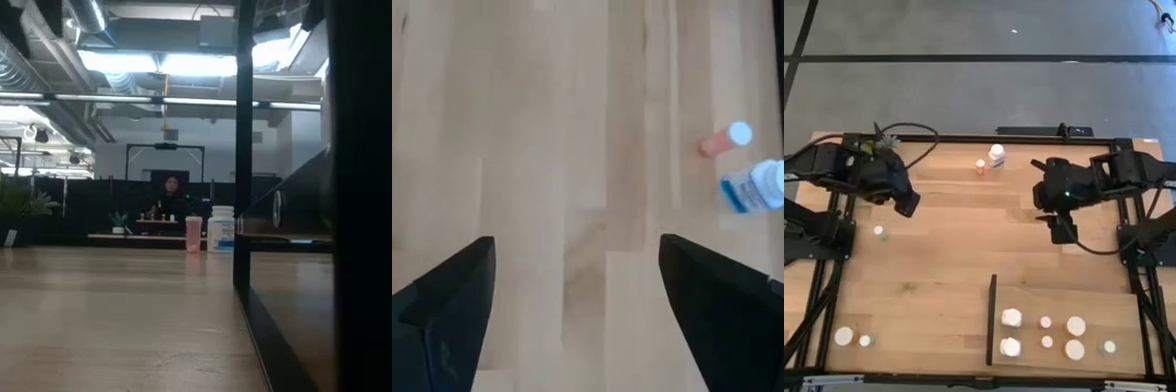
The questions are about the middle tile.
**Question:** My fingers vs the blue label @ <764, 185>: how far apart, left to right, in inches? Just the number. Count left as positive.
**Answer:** -8.7

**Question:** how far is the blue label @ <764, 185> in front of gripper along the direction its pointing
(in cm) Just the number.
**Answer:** 25.2

